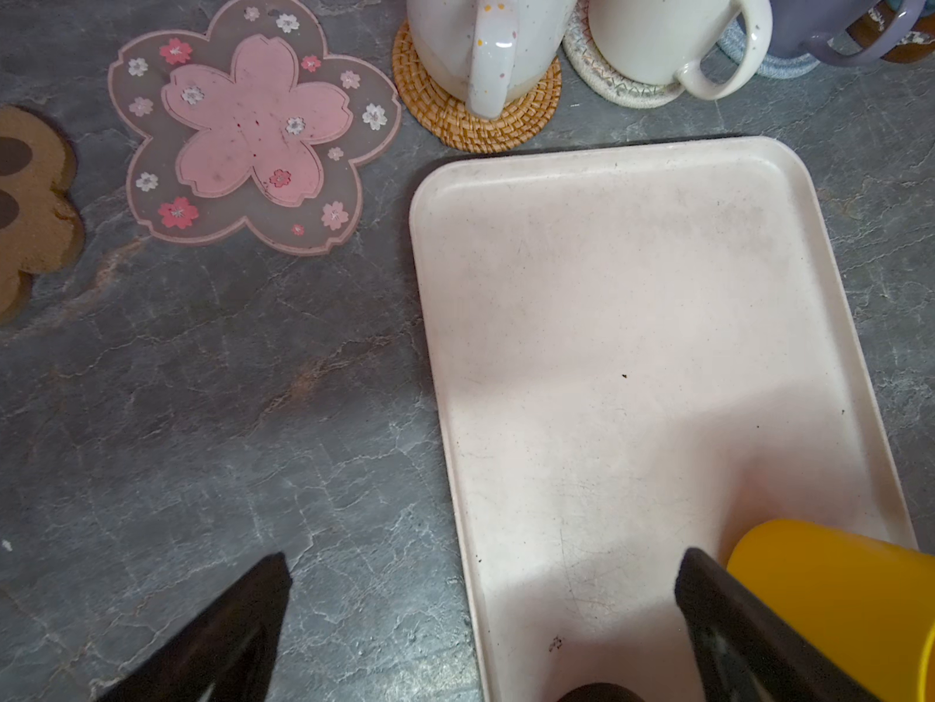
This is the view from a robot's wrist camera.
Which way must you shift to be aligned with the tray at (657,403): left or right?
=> Right.
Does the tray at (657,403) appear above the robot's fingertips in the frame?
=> Yes.
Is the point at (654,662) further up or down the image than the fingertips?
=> Down.
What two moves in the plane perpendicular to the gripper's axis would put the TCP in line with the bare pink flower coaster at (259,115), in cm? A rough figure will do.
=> 12 cm to the left and 10 cm up.
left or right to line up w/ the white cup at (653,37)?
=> Right.
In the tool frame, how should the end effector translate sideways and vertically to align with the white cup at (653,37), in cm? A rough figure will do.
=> 10 cm to the right and 14 cm up.
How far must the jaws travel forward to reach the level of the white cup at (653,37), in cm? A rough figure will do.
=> 22 cm.
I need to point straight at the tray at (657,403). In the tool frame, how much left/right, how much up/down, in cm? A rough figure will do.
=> 11 cm to the right and 5 cm down.
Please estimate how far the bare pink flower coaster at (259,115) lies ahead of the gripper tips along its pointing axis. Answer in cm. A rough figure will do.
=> 20 cm.
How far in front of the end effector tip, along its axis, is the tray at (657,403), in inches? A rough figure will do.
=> 5 in.
